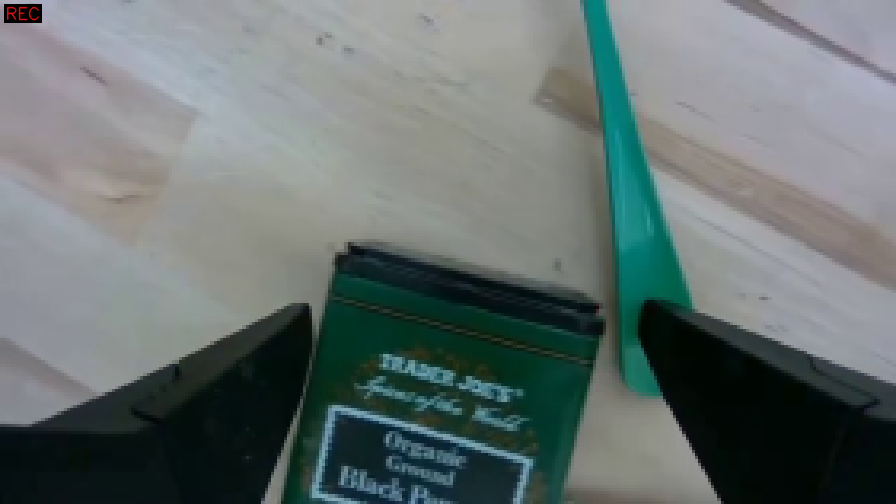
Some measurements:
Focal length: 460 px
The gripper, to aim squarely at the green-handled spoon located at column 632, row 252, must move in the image up.
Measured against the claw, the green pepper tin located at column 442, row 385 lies left.
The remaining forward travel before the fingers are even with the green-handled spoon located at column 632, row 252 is 10 millimetres.
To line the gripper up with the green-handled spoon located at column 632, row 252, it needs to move 36 millimetres right.
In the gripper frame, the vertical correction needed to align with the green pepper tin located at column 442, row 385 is 2 millimetres down.
